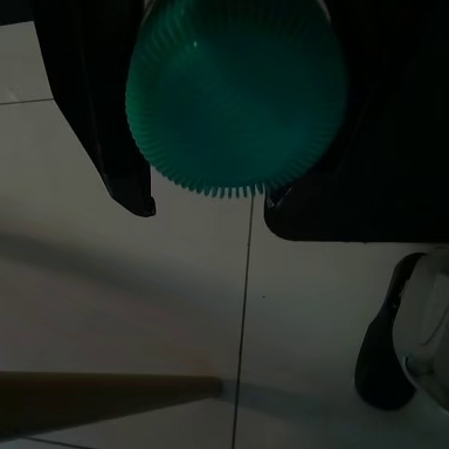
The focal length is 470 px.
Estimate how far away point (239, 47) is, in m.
0.065
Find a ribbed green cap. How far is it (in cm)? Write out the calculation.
Pixel: (236, 76)
Endpoints: (126, 84), (346, 84)
Apparent size = 346 - 126 = 220 px
True size ~ 3.3 cm
Distance = focal length * true size / apparent size = 470 * 3.3 / 220 = 7.0 cm
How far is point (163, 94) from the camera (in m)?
0.069
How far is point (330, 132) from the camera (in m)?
0.072
